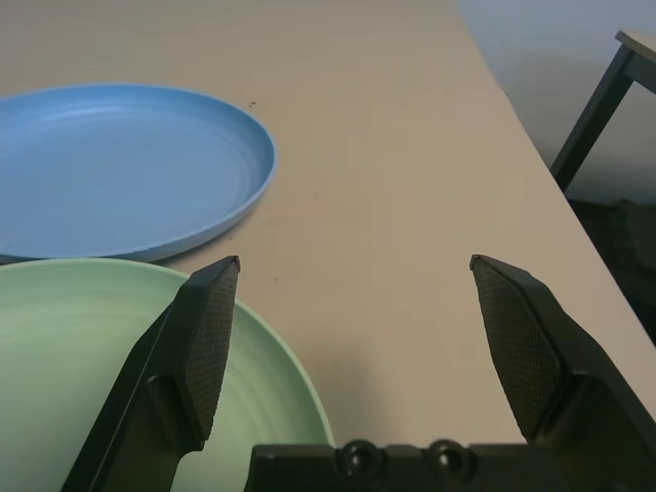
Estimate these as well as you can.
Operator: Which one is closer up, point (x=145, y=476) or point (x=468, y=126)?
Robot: Point (x=145, y=476)
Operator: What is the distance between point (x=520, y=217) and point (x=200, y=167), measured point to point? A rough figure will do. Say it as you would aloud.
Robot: Two hundred eighteen millimetres
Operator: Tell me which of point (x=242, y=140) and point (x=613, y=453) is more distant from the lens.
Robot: Point (x=242, y=140)
